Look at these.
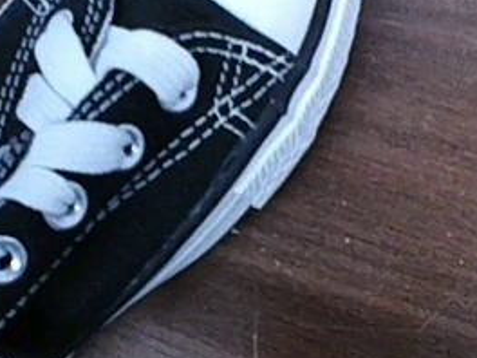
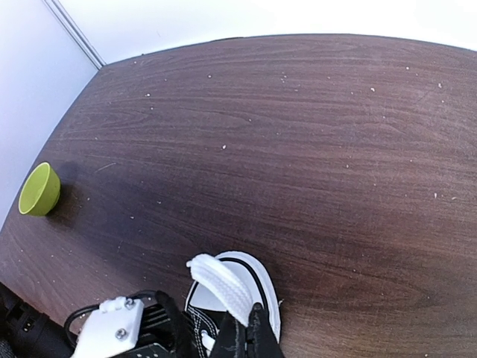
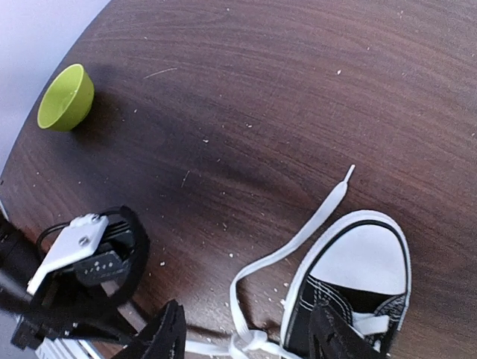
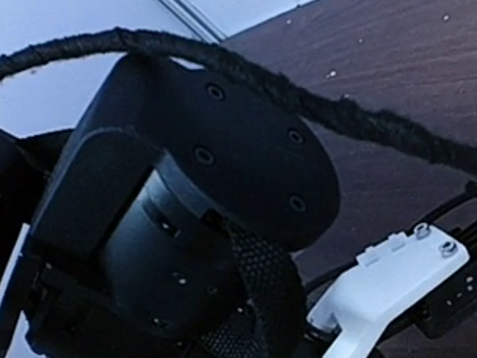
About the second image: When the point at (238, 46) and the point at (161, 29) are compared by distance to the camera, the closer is the point at (238, 46).
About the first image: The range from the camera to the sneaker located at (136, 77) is 4.7 inches.
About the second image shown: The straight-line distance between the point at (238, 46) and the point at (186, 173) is 11.8 inches.
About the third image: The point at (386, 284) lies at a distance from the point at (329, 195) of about 3.6 inches.
